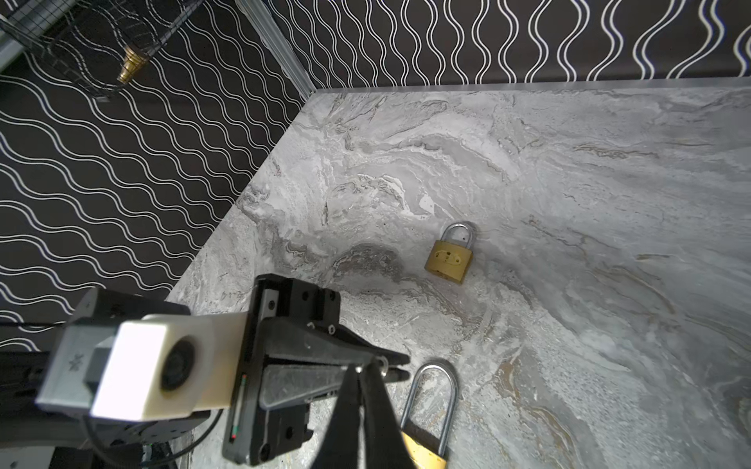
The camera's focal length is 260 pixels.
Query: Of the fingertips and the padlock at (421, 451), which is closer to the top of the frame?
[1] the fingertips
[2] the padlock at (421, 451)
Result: 1
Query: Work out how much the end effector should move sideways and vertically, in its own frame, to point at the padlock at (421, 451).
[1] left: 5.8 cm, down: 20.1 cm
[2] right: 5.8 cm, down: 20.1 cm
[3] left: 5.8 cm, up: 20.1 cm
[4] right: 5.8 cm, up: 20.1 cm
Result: 2
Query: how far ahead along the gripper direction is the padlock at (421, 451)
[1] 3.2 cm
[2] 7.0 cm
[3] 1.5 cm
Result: 2
